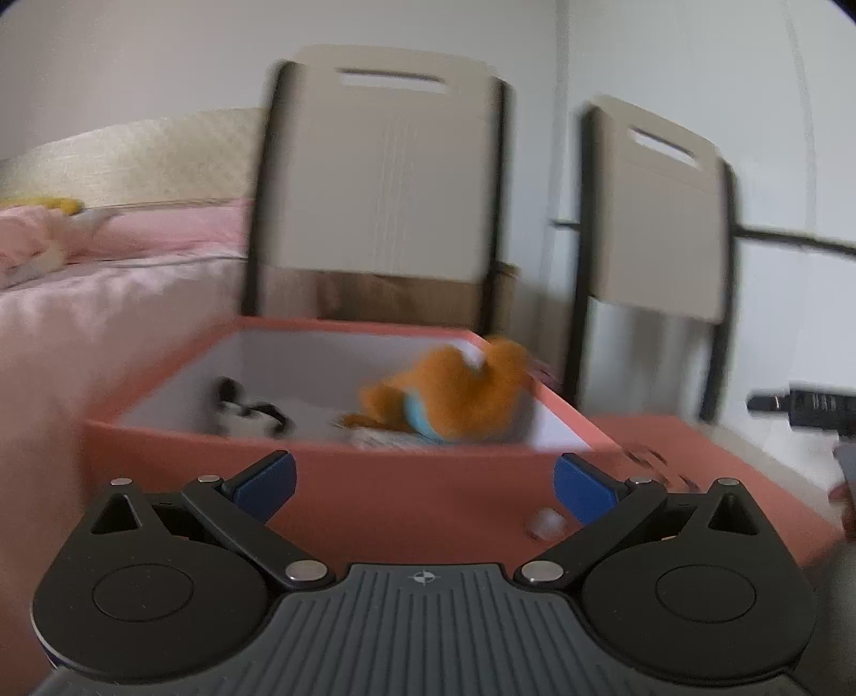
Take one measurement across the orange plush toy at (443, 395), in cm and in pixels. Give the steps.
Real size ≈ 14.1 cm
Endpoints: (363, 406), (526, 384)
Size in the image = √((526 - 363)² + (406 - 384)²) = 164 px
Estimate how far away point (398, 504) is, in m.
0.19
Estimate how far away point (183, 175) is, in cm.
107.2
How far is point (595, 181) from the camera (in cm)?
50.1
